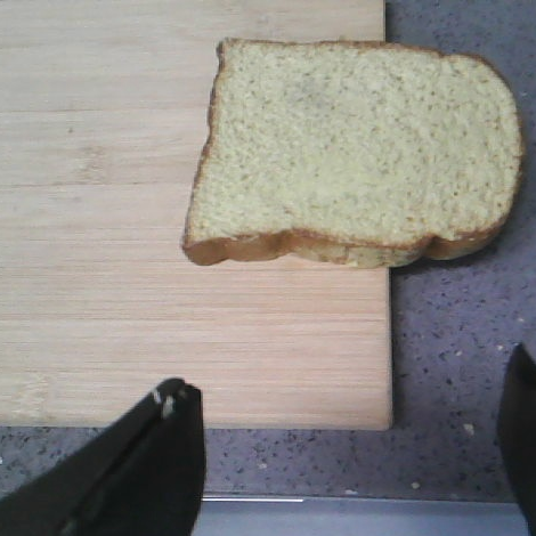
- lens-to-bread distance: 244 mm
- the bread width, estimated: 139 mm
